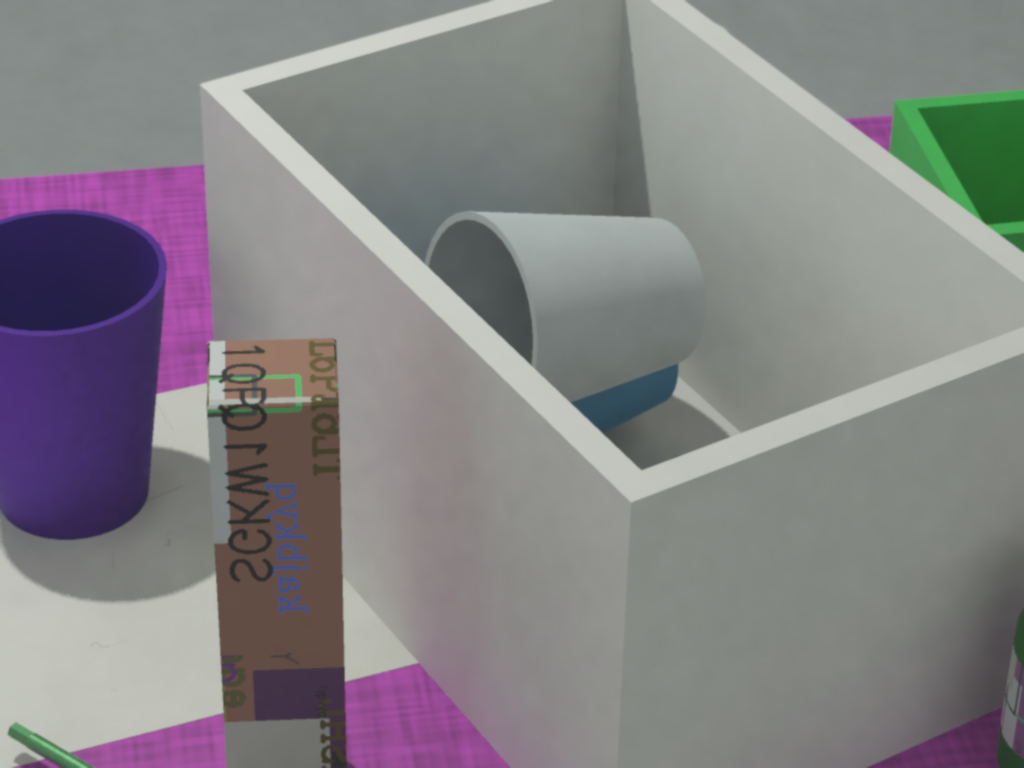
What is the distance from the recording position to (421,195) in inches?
47.44

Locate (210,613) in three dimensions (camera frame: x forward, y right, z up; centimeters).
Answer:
(113.8, -11.7, -8.9)

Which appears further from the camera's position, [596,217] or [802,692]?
[596,217]

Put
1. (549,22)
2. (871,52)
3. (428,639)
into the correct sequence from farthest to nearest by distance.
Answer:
(871,52), (549,22), (428,639)

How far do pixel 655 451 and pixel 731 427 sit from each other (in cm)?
3.7

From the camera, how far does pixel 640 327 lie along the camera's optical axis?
110.1 cm

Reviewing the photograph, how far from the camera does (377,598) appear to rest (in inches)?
44.60

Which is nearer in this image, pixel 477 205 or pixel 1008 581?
pixel 1008 581

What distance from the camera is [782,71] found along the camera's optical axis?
9.957 ft

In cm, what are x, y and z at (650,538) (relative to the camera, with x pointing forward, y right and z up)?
(94.0, 4.4, -5.0)

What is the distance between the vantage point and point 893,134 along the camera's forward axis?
130.6 cm

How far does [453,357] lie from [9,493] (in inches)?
9.67

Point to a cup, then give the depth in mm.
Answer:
(77, 375), 1113 mm

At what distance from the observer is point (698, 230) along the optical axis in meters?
1.212

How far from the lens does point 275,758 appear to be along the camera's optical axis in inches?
40.21

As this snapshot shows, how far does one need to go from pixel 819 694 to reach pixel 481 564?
0.128 m

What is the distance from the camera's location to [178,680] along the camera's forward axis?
43.55 inches

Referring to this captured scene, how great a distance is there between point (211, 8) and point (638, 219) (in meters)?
2.055
